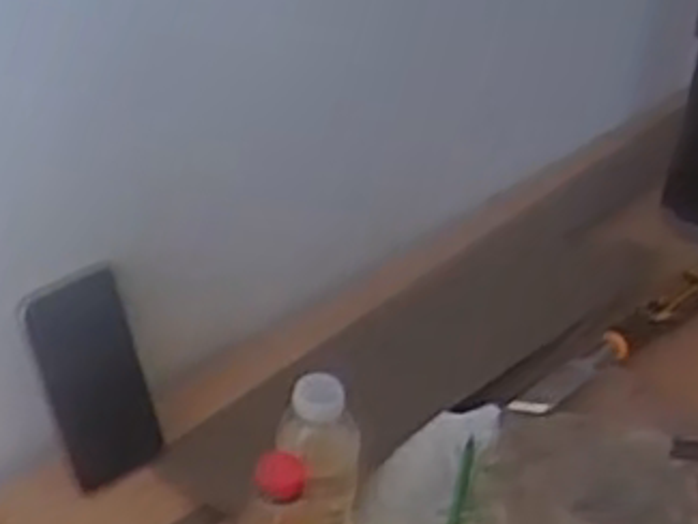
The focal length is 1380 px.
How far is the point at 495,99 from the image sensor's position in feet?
5.64

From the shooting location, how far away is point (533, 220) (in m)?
1.29

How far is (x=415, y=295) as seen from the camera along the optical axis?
123.6 cm

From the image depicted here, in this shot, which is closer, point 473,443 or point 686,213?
point 473,443

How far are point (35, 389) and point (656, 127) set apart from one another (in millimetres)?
700

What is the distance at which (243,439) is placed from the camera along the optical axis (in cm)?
108.4

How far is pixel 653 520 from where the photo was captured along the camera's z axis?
3.457 feet

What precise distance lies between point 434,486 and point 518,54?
0.77 meters

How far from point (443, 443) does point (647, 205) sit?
0.39m

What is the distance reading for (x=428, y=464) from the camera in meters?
1.04

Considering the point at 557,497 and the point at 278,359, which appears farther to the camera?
the point at 278,359

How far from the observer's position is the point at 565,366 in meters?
1.16

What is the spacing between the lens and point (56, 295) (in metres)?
1.06

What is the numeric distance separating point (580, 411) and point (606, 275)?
20.8 cm

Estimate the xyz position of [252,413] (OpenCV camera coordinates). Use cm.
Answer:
(-7.8, 12.2, 111.9)

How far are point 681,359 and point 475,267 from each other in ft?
0.65

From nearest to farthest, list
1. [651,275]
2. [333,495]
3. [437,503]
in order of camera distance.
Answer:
[333,495]
[437,503]
[651,275]

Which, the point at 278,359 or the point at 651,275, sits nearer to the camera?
the point at 278,359

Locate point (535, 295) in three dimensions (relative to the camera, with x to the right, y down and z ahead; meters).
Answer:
(0.173, 0.031, 1.283)

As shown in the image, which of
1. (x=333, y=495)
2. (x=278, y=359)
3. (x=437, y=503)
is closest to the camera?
(x=333, y=495)

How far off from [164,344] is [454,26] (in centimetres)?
63.4

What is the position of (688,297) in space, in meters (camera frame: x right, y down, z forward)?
(0.301, 0.031, 1.226)

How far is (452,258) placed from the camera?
48.89 inches
